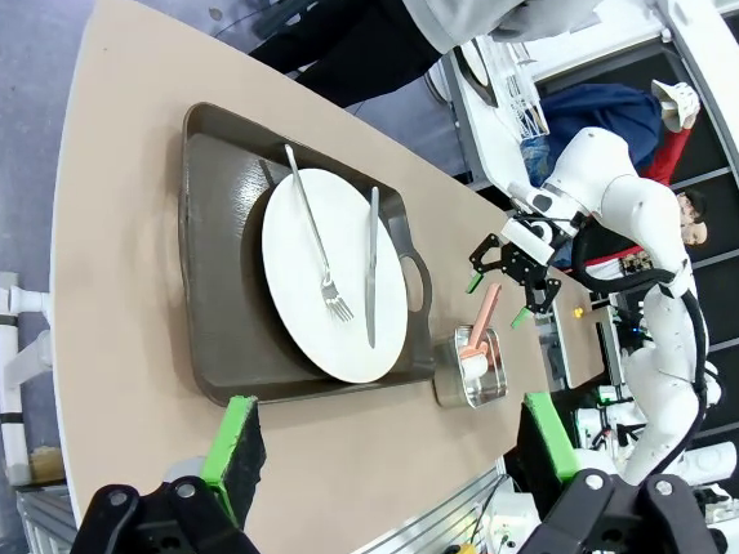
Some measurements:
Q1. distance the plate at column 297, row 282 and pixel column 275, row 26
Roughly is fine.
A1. About 1.8m.

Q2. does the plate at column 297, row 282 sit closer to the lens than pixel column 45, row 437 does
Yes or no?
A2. Yes.

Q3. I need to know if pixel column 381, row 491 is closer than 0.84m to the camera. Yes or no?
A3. Yes.

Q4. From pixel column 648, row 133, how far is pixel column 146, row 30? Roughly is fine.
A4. About 1.9m.

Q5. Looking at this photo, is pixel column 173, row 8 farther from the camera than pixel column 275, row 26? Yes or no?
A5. No.

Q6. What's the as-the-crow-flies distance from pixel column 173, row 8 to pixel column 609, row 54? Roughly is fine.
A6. About 4.9m.

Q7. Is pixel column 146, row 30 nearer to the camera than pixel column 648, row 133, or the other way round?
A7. Pixel column 146, row 30.

